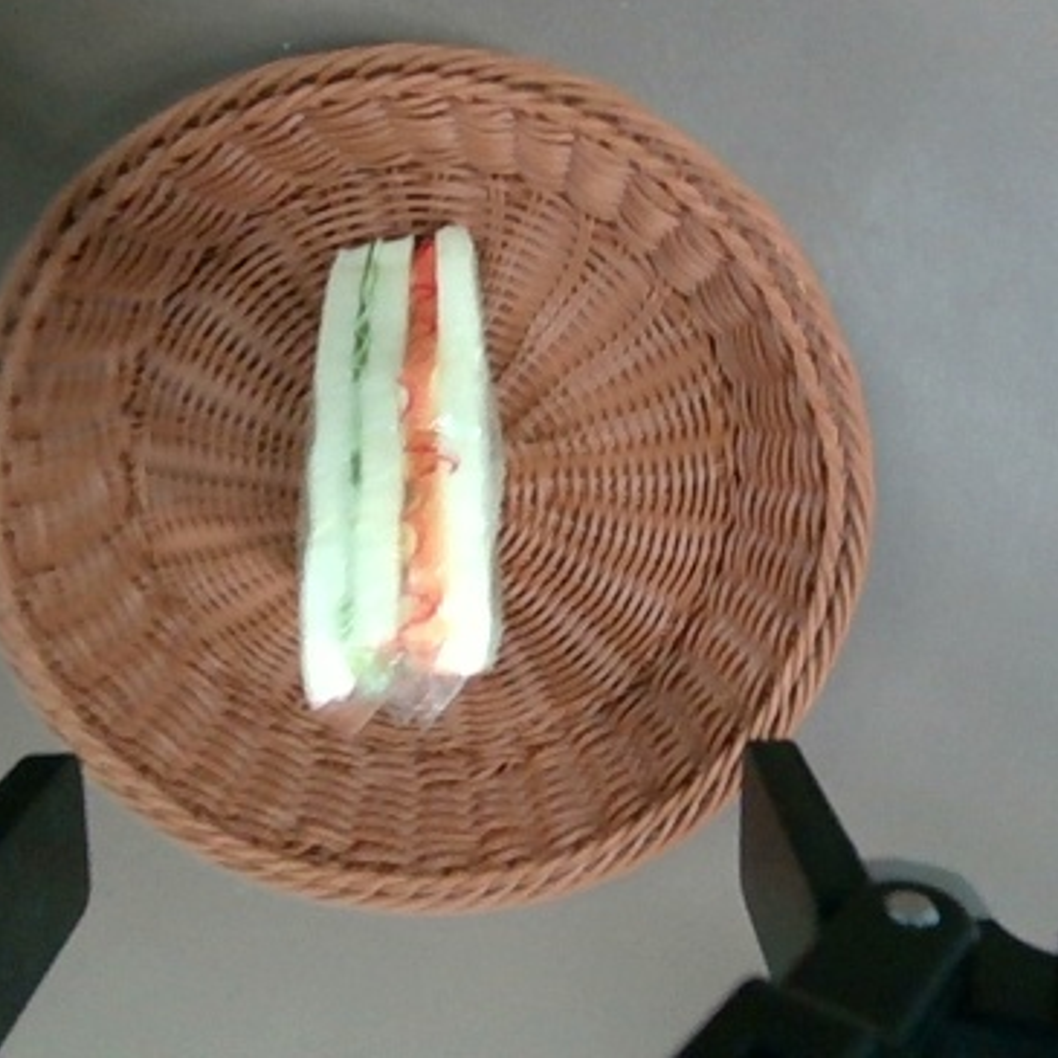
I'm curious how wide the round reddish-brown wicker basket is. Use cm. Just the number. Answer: 29.0
